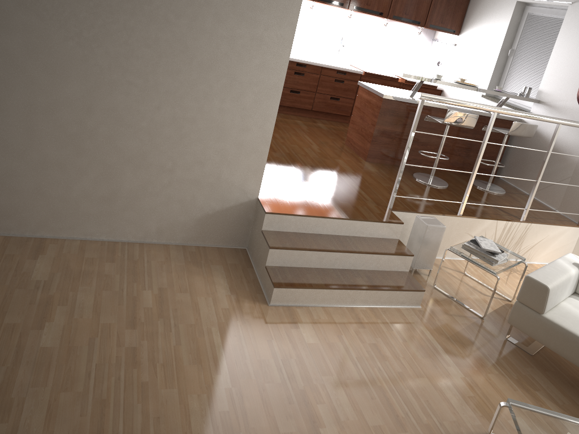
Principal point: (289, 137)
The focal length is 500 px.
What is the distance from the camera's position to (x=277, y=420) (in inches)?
96.6

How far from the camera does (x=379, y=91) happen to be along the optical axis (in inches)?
216

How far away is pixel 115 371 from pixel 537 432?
212 centimetres

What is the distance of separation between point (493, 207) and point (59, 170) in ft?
13.3

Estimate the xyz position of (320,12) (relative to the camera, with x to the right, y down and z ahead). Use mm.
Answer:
(463, -1846, 7303)

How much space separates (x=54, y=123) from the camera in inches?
130

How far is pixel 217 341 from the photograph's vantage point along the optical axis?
291cm

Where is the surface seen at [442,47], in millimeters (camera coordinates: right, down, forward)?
(2388, -1407, 7729)

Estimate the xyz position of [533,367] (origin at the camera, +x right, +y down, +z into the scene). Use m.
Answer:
(1.66, 1.56, 3.36)

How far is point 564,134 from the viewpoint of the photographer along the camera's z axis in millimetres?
5443

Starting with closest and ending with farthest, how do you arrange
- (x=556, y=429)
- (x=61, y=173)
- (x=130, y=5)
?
(x=556, y=429), (x=130, y=5), (x=61, y=173)

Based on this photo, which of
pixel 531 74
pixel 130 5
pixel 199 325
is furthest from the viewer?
pixel 531 74

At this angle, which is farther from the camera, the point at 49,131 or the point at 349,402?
the point at 49,131

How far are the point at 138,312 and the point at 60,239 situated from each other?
97 centimetres

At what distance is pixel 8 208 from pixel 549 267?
3829 mm

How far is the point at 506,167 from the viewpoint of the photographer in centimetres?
617

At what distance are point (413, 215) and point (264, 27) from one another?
7.07ft

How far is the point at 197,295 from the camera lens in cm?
328

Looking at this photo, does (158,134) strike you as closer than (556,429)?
No

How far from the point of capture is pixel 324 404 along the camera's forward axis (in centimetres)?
262

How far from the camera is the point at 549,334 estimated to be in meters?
3.25

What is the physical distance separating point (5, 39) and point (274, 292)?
7.72 ft

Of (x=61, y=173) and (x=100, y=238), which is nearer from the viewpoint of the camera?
(x=61, y=173)
